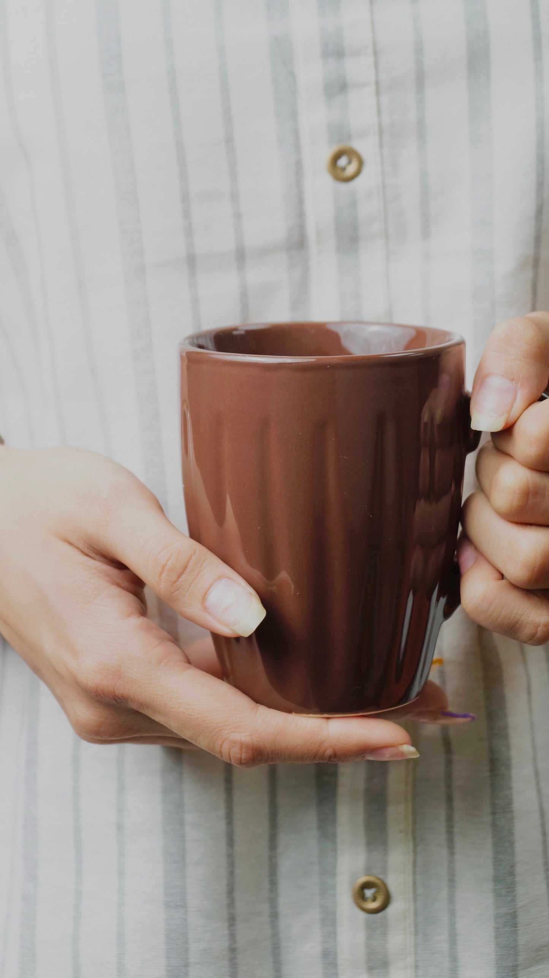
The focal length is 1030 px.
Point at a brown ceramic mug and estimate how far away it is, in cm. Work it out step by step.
Position in the image: (329, 502)
Edges: (312, 323), (350, 713)
Apparent size = sqrt((350 - 312)^2 + (713 - 323)^2) = 392 px
True size: about 11.0 cm
Distance = focal length * true size / apparent size = 1030 * 11.0 / 392 = 28.9 cm
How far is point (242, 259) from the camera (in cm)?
39.5
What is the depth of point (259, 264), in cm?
39.6
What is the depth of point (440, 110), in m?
0.384
